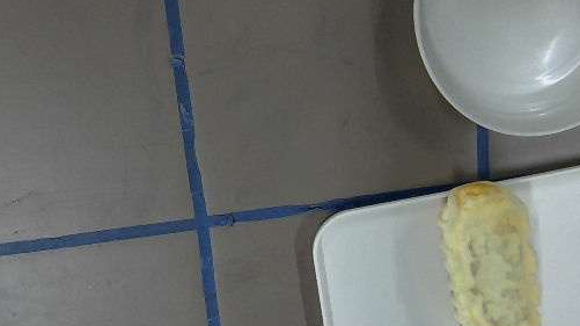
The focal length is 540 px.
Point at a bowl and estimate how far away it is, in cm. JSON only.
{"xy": [513, 26], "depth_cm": 42.7}
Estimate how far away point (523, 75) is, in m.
0.436
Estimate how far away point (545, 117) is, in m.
0.433
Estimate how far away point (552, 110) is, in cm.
43.6
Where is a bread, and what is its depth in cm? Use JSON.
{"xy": [490, 255], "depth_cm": 41.6}
